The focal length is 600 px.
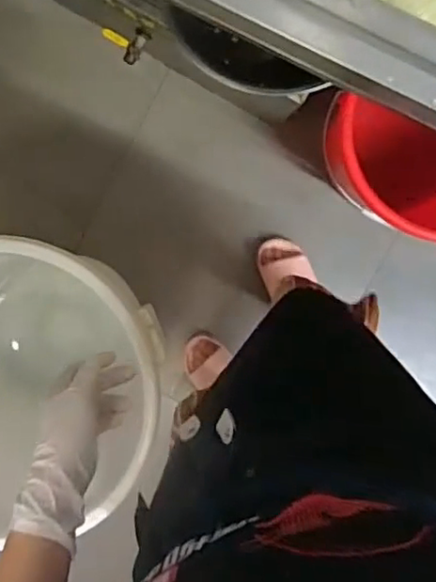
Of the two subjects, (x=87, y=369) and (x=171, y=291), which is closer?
(x=87, y=369)

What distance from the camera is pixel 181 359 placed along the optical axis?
1.356 metres

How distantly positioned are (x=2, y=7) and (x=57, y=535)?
1.101m

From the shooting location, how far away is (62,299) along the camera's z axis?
1281mm

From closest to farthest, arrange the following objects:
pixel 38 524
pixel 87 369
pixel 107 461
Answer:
pixel 38 524
pixel 87 369
pixel 107 461

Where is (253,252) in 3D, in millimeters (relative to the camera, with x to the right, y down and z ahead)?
(74, -89, 1361)

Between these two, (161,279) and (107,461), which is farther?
(161,279)

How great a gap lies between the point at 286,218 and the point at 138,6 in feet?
1.833

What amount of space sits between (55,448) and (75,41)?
38.79 inches

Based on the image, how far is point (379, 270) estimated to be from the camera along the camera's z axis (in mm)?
1347

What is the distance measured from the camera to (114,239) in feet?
4.401

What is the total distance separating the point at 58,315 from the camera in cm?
128.1

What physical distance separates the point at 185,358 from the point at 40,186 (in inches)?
19.77

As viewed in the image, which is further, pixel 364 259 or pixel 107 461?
pixel 364 259

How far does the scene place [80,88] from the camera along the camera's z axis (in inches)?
49.24

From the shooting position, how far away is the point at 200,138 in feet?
4.343

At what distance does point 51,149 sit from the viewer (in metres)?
1.280

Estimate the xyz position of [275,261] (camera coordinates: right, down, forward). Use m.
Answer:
(0.118, -0.066, 1.309)

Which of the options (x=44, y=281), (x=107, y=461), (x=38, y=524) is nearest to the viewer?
(x=38, y=524)

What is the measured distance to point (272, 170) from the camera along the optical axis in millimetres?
1329

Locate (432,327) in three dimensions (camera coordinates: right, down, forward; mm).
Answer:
(453, 72, 1387)

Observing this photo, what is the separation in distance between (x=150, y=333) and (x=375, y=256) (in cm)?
65.5

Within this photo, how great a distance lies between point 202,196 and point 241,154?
12.5 cm
